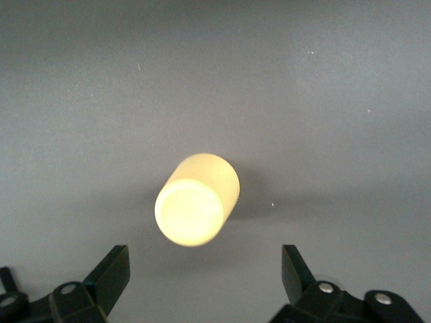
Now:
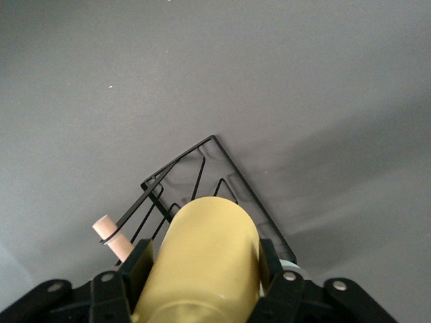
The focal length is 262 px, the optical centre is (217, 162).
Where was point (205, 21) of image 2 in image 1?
[17, 167]
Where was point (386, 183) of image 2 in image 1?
out of view
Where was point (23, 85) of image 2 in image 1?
out of view
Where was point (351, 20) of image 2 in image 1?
[142, 214]
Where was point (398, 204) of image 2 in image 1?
out of view
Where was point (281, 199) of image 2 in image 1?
out of view
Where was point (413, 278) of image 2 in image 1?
out of view
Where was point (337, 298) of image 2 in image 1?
on the gripper
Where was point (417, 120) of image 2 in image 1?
[189, 314]
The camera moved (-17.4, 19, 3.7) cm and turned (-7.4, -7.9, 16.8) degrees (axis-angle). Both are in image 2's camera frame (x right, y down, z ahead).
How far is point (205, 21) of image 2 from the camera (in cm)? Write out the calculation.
In image 1: (17, 167)
Lens distortion: small
With the camera's turn undone = (17, 167) rotated by (7.4, 7.9, -16.8) degrees = (74, 182)
Parallax in y = 182 - 21 = 161 px
Pixels from centre = 182 - 162 = 20 px
Depth = (focal length * move down - pixels from centre * move ahead) / parallax = (262 * 19 - 20 * 3.7) / 161 = (4978 - 74) / 161 = 4904 / 161 = 30.5 cm
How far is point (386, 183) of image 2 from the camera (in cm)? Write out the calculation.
In image 1: out of view, so can't triangulate
Estimated depth: about 33.0 cm
